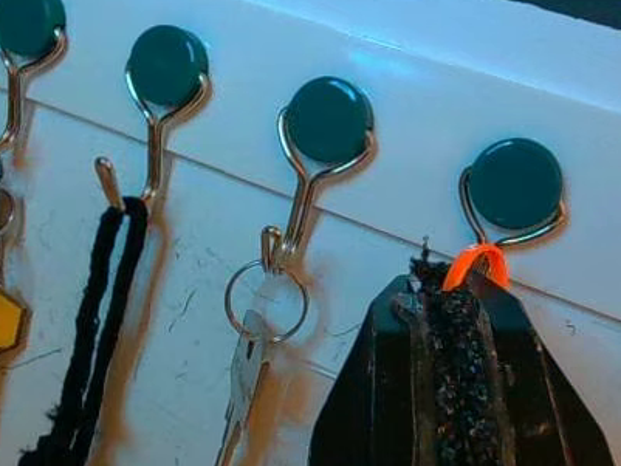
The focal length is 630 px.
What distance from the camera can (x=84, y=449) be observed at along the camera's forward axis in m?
0.155

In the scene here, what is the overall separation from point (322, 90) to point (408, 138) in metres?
0.020

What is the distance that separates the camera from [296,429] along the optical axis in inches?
5.45

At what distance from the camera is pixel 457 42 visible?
119mm

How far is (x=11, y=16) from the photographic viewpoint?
157mm

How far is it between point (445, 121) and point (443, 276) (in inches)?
1.37

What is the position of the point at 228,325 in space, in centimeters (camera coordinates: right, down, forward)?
(-1.8, 2.1, 14.6)

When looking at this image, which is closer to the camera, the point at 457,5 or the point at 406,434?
the point at 406,434

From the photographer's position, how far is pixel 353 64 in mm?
127

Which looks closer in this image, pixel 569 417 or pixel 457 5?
pixel 569 417

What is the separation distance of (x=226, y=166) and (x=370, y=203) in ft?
0.113

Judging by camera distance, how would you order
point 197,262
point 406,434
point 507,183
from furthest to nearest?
point 197,262 > point 507,183 > point 406,434

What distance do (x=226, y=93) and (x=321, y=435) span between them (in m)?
0.085

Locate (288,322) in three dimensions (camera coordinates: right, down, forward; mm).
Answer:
(-4, 19, 137)

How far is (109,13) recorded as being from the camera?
0.150m

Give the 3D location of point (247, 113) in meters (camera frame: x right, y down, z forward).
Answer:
(-0.014, -0.026, 0.138)

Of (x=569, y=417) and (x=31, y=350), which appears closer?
(x=569, y=417)

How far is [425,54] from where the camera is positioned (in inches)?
4.79

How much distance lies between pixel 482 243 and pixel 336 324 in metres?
0.035

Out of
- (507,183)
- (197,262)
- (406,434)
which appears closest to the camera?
(406,434)

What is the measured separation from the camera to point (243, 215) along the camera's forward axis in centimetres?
14.2

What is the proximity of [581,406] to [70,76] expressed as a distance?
0.135 metres

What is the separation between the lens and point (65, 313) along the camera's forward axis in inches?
6.49
